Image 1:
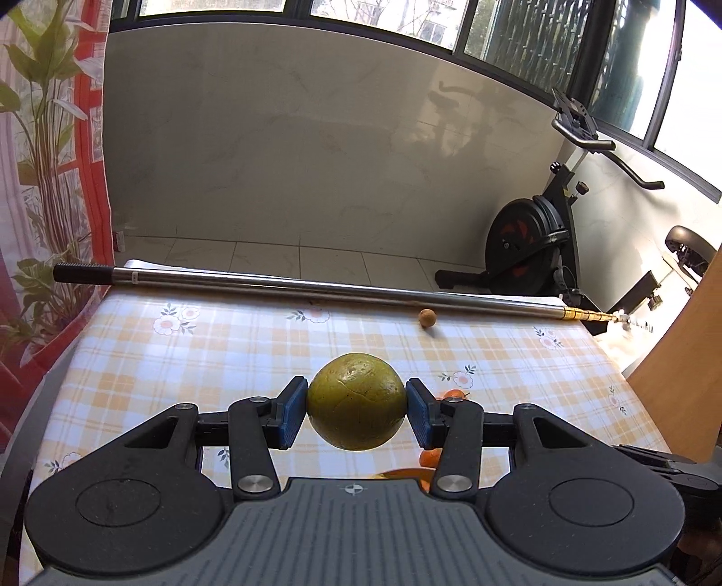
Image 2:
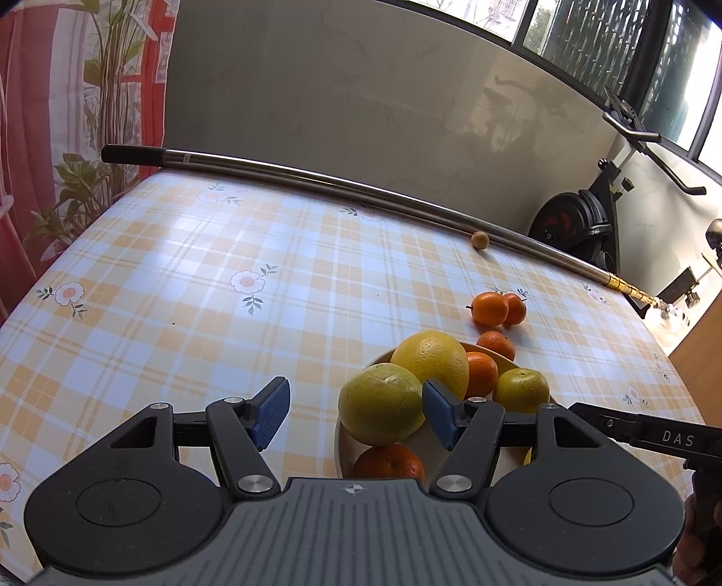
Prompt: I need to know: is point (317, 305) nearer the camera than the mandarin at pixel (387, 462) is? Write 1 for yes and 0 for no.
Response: 0

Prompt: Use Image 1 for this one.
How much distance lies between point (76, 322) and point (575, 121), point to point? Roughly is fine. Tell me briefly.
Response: Estimated: 173 cm.

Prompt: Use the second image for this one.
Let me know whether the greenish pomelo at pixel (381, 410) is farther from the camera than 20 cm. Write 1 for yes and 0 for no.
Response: 0

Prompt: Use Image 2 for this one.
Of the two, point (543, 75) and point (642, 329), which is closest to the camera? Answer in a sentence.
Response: It looks like point (642, 329) is nearer.

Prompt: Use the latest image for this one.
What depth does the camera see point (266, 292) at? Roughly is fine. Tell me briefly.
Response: Maybe 29 cm.

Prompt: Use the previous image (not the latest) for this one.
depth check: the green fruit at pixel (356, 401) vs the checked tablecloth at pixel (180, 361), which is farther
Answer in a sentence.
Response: The farther one is the checked tablecloth.

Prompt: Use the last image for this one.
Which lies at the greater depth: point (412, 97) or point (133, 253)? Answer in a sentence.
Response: The more distant is point (412, 97).

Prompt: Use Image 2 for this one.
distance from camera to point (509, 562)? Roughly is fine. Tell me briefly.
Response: 4 cm.

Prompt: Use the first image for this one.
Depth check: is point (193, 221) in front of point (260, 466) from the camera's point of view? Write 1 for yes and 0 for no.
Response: 0

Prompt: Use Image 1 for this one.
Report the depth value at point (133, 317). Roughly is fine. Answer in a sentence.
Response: The camera is 39 cm from point (133, 317).

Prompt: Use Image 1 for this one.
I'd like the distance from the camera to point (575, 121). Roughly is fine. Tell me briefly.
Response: Somewhere near 93 cm.

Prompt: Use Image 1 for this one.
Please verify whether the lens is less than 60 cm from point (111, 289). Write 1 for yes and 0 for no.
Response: 1

